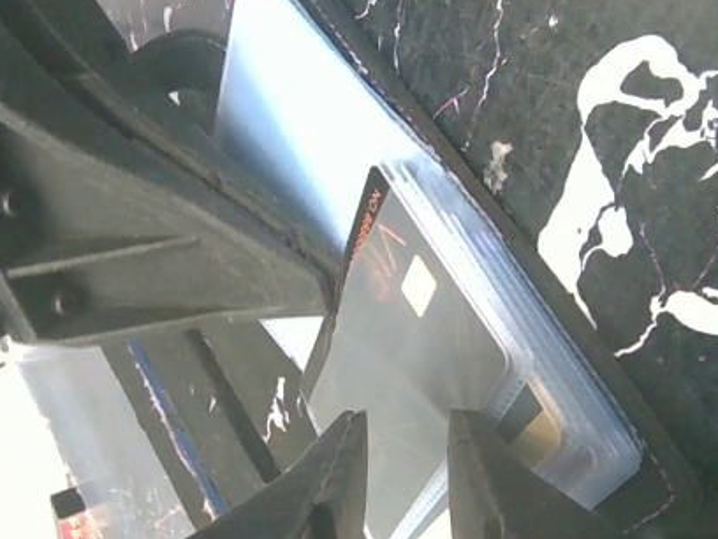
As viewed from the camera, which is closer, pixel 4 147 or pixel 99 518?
pixel 4 147

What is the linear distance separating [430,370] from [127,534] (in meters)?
0.548

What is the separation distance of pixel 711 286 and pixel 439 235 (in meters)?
0.053

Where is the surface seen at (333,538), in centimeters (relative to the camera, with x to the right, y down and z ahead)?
(-0.3, 3.3, 9.2)

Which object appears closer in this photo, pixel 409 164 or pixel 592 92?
pixel 592 92

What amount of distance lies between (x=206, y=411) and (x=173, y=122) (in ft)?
0.633

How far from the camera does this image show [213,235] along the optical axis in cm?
18.2

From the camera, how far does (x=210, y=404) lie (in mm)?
351

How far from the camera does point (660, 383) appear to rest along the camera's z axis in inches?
4.91

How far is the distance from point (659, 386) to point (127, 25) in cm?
24.4

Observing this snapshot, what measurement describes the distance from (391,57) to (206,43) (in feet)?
0.311

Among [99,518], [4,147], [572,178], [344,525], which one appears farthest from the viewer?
[99,518]

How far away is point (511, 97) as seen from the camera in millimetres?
138

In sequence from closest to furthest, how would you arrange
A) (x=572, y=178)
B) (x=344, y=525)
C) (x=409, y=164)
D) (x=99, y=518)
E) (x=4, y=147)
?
(x=344, y=525) < (x=572, y=178) < (x=409, y=164) < (x=4, y=147) < (x=99, y=518)

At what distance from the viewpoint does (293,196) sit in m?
0.200

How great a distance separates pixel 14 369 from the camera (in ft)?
3.098

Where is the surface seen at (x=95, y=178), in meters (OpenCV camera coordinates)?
(-0.058, -0.020, 0.177)

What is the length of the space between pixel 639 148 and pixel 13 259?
14.3 centimetres

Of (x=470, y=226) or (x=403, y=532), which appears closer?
(x=470, y=226)

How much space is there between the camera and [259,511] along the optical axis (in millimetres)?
91

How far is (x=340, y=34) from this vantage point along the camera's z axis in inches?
6.79

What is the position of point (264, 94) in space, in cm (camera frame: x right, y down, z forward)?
(-2.3, -4.4, 19.9)

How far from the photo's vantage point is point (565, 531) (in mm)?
81
